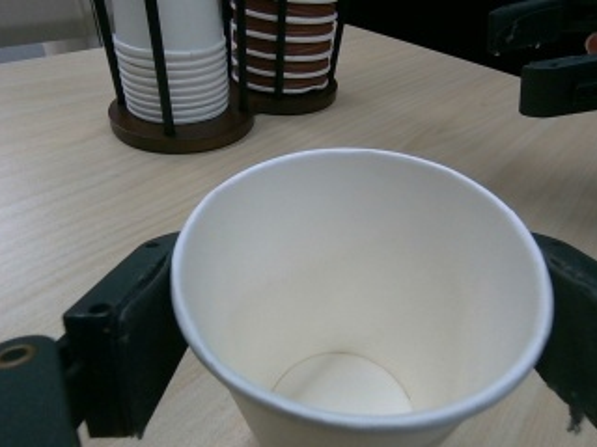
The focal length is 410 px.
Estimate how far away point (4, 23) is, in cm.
125.5
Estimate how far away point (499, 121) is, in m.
0.373
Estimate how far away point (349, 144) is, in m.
0.313
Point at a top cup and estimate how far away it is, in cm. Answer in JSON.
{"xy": [193, 27], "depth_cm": 25.4}
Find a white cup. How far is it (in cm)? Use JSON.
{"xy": [362, 298], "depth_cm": 12.2}
